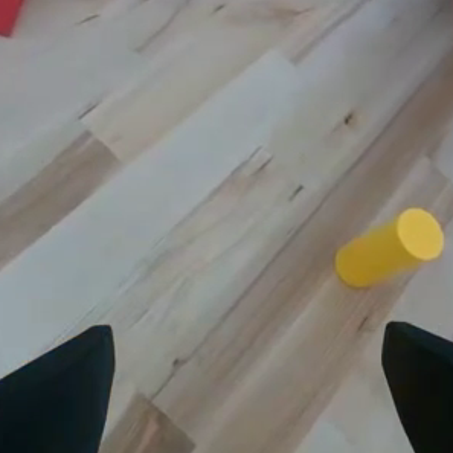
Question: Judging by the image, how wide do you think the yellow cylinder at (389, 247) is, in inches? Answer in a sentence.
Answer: A gripper closing on the yellow cylinder at (389, 247) needs an opening of about 1 inch.

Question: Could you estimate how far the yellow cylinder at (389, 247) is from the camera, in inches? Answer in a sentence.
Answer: The distance between the lens and the yellow cylinder at (389, 247) is 10 inches.

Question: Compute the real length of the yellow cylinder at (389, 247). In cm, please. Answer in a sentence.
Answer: The longest measurement of the yellow cylinder at (389, 247) is around 7 centimetres.

